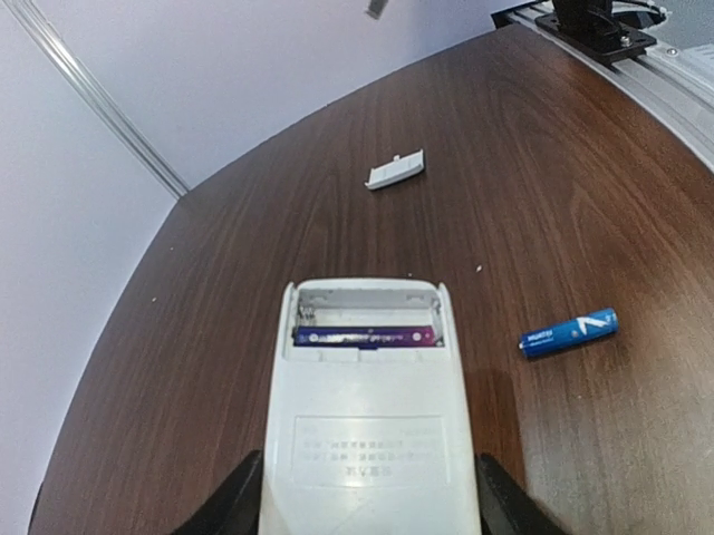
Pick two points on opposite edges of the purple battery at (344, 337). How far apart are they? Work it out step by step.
Actual size ≈ 4.2 cm
Edges: (295, 337), (434, 337)
Apparent size = 434 − 295 = 139 px
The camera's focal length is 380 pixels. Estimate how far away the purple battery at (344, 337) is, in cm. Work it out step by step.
Depth = focal length × actual size ÷ apparent size = 380 × 4.2 ÷ 139 = 11.5 cm
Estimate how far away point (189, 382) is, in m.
0.27
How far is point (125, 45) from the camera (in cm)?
50.9
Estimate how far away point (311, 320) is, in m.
0.12
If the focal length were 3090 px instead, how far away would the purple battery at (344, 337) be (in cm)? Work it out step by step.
Depth = focal length × actual size ÷ apparent size = 3090 × 4.2 ÷ 139 = 93.4 cm
